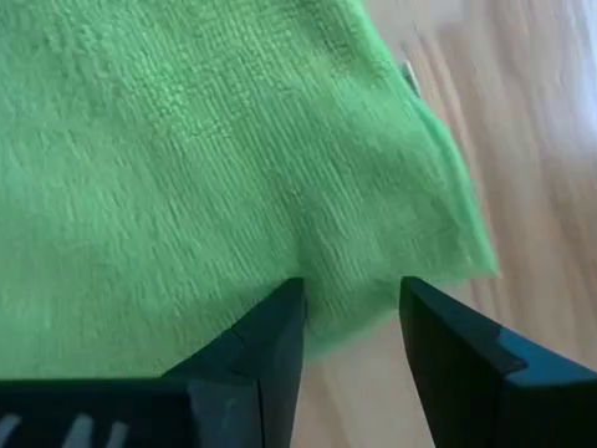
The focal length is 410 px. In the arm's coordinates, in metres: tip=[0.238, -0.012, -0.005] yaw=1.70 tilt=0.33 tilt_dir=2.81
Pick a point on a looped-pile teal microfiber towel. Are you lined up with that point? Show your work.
Looped-pile teal microfiber towel: at (182, 151)
Spot straight below the gripper: (353, 293)
Gap right in the picture ≈ -0.044 m
Gap up in the picture ≈ 0.038 m
Picture right, in the arm's axes = (cos(yaw), sin(yaw)) = (cos(1.70), sin(1.70)) = (-0.129, 0.992)
Picture up, in the arm's axes = (-sin(yaw), cos(yaw)) = (-0.992, -0.129)
Move = gap right × picture right + gap up × picture up = -0.044 × (-0.129, 0.992) + 0.038 × (-0.992, -0.129) = (-0.032, -0.049) m
New position = tip + move = (0.238, -0.012) + (-0.032, -0.049) = (0.206, -0.061) m
Distance to move = √((-0.032)² + (-0.049)²) = 0.059 m
Lined up (within 0.02 m)? 0.059 ≥ 0.02, so no
